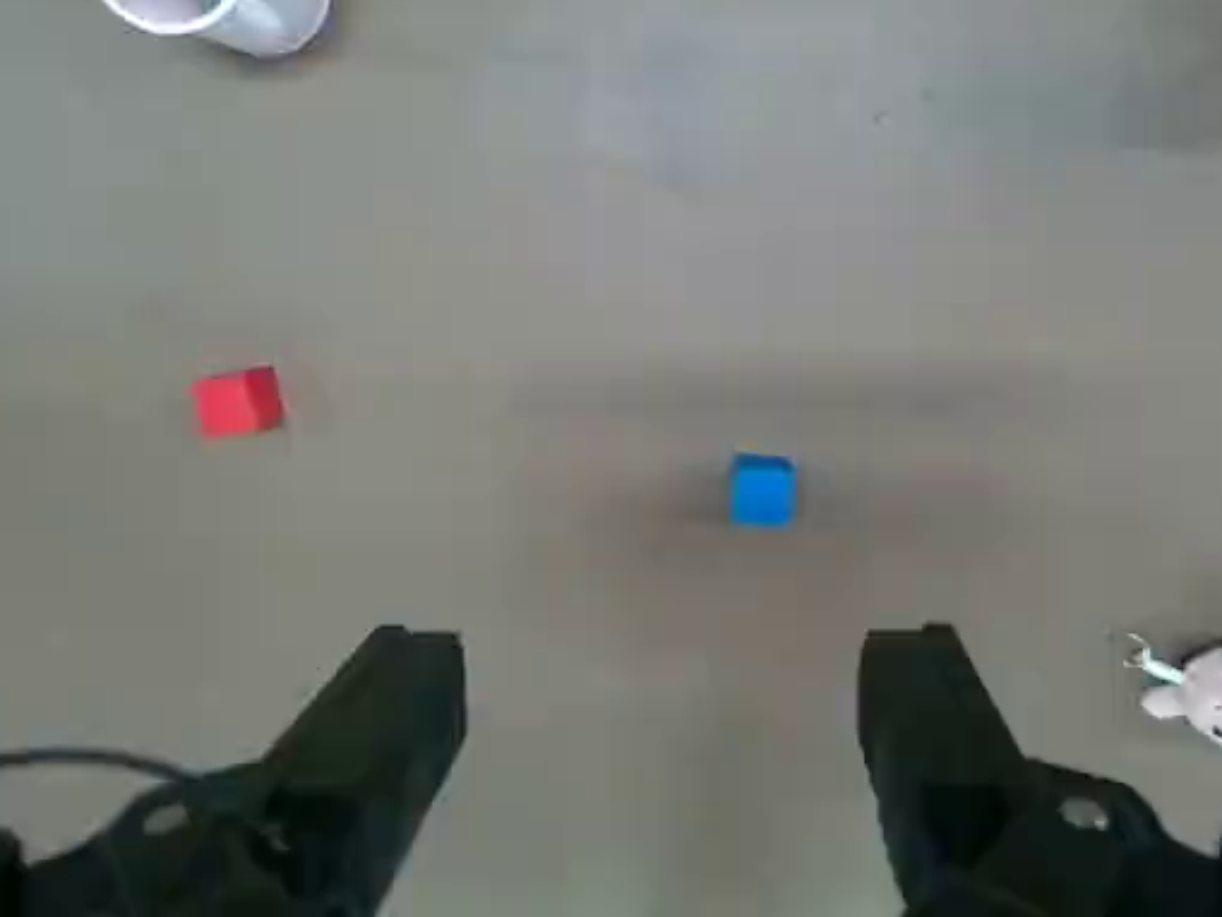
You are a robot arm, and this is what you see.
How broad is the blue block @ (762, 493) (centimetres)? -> roughly 4.2 cm
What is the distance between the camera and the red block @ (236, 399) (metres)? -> roughly 0.560 m
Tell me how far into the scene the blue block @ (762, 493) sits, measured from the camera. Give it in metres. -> roughly 0.563 m
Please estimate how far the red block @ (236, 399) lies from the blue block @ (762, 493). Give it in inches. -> roughly 12.7 in
